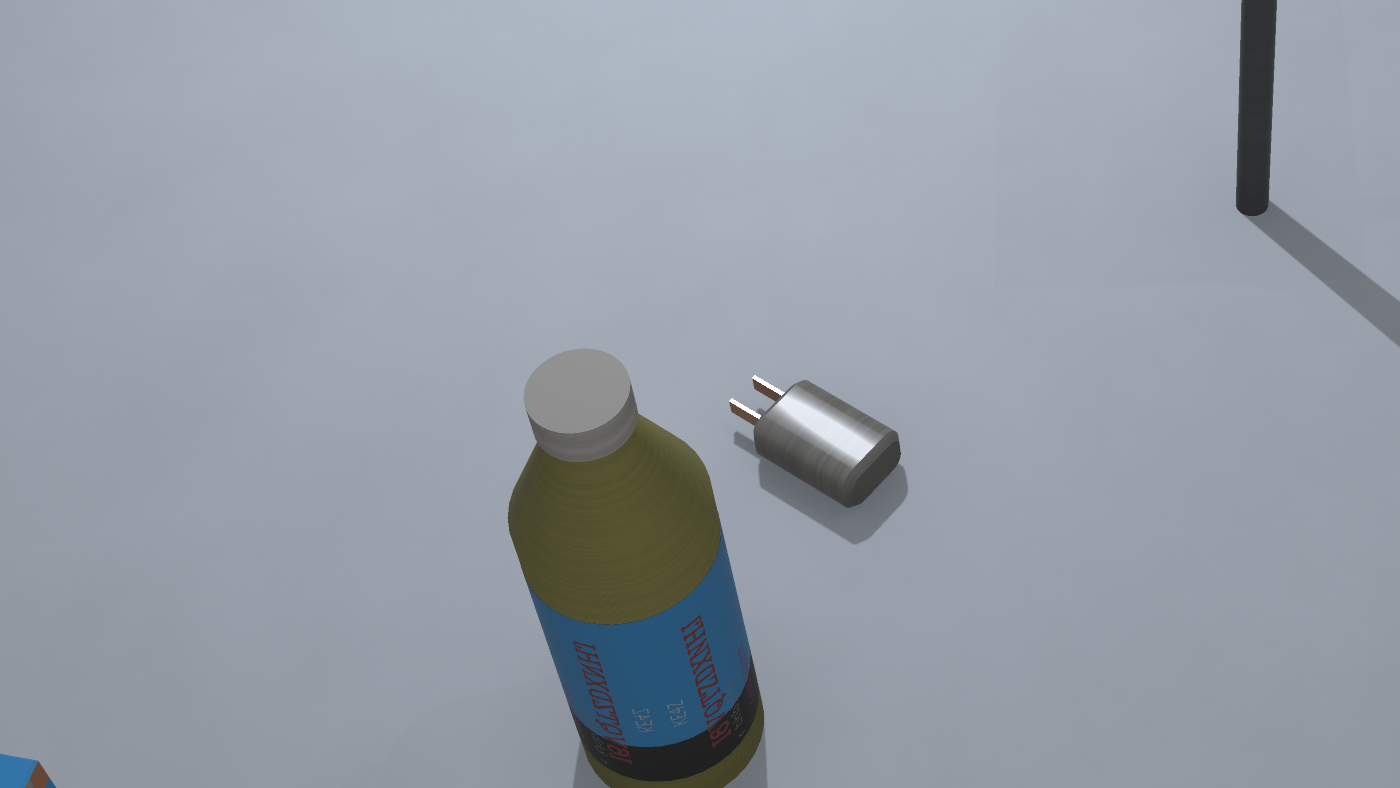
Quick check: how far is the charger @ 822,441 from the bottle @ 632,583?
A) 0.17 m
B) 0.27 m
A
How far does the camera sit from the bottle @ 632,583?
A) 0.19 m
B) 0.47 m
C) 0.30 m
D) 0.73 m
D
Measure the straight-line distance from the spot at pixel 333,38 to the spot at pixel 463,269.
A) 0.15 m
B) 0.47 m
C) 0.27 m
A
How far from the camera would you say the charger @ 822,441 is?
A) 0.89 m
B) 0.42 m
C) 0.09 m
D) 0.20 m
A
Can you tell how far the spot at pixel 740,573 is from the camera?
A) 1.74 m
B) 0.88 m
B
